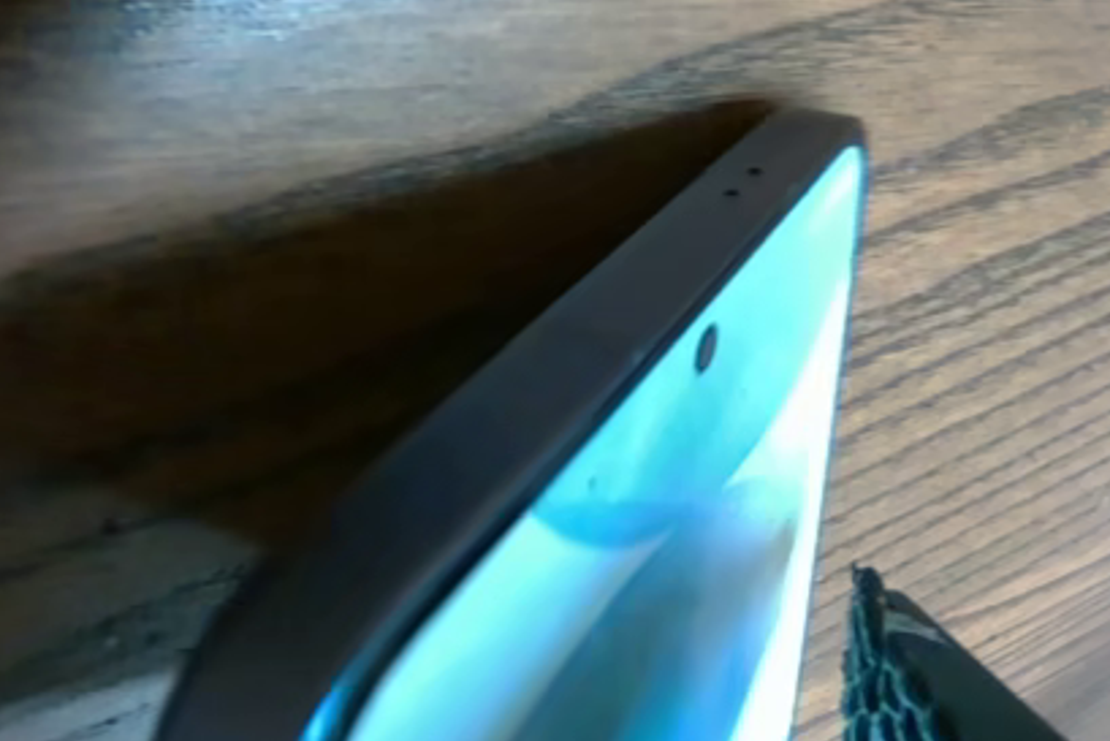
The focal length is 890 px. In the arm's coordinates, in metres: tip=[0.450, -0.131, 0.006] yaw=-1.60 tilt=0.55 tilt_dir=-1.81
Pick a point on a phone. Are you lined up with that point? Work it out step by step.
Phone: at (525, 639)
Spot straight below the gripper: (672, 625)
Error right in the image ≈ -0.021 m
Error up in the image ≈ 0.030 m
Image right, in the arm's axes = (cos(yaw), sin(yaw)) = (cos(-1.60), sin(-1.60)) = (-0.029, -1.000)
Image up, in the arm's axes = (-sin(yaw), cos(yaw)) = (1.000, -0.029)
Move = error right * image right + error up * image up = -0.021 * (-0.029, -1.000) + 0.030 * (1.000, -0.029) = (0.031, 0.020) m
Goal = tip + move = (0.450, -0.131) + (0.031, 0.020) = (0.481, -0.111) m
Distance to move = sqrt(0.031^2 + 0.020^2) = 0.037 m
Lined up (within 0.02 m)? 0.037 >= 0.02, so no
